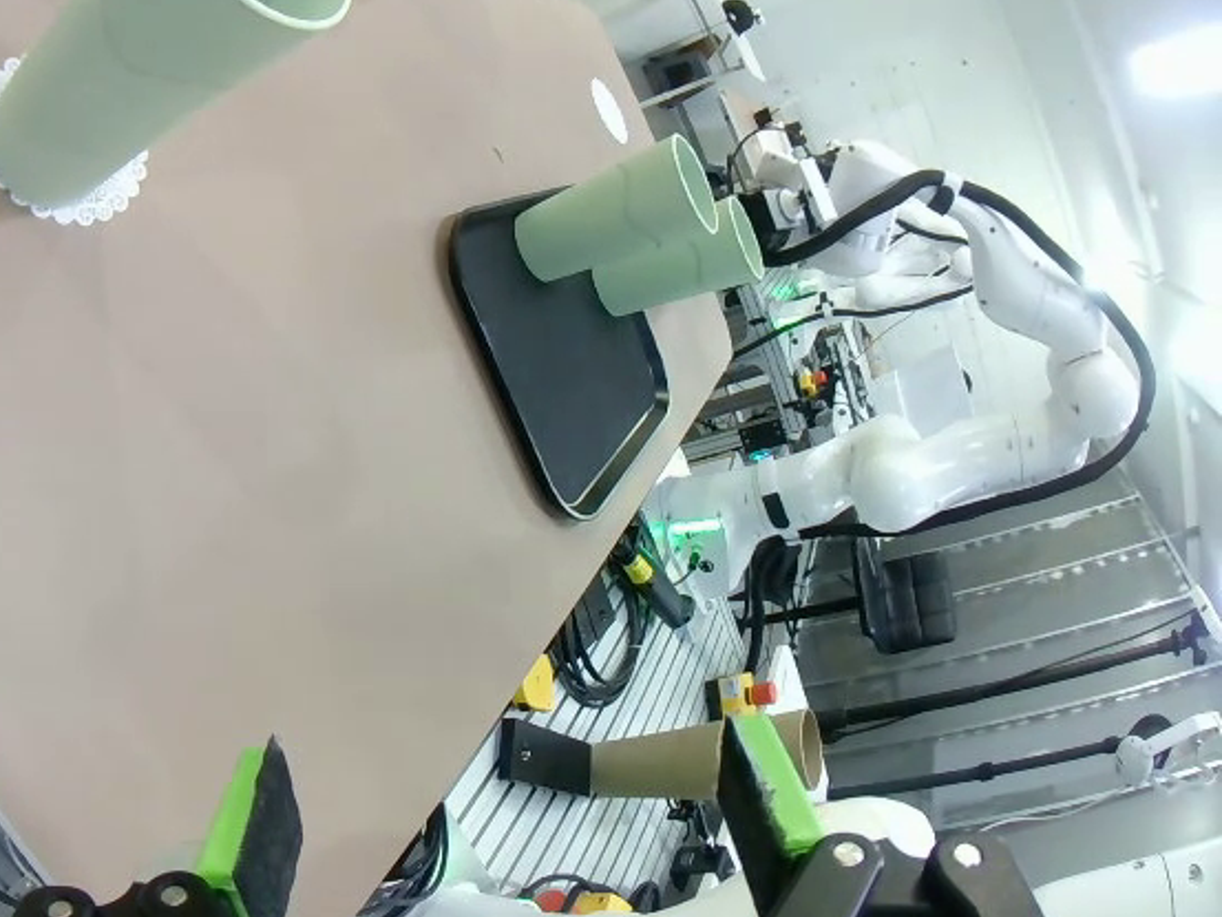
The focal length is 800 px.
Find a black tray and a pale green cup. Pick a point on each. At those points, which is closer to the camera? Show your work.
Black tray: at (575, 370), depth ≈ 70.4 cm
Pale green cup: at (650, 199), depth ≈ 58.0 cm
Comparison: 58.0 < 70.4
Closer to the camera: pale green cup
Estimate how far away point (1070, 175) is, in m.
3.526
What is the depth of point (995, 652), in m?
3.580
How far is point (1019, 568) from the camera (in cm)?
386.3
